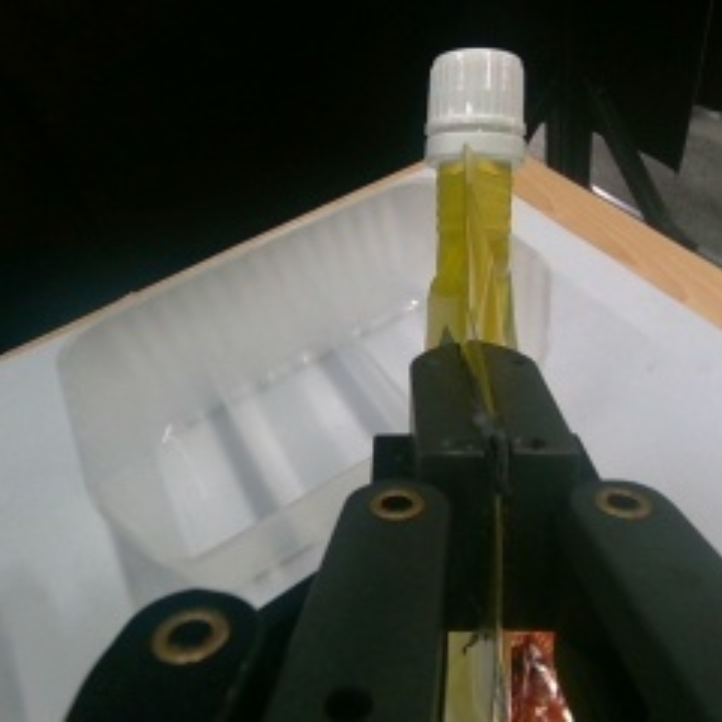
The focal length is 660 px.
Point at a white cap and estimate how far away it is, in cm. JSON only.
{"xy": [476, 76], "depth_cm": 12.5}
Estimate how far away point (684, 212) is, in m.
1.507
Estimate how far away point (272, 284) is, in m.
0.391
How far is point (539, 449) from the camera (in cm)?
7.8
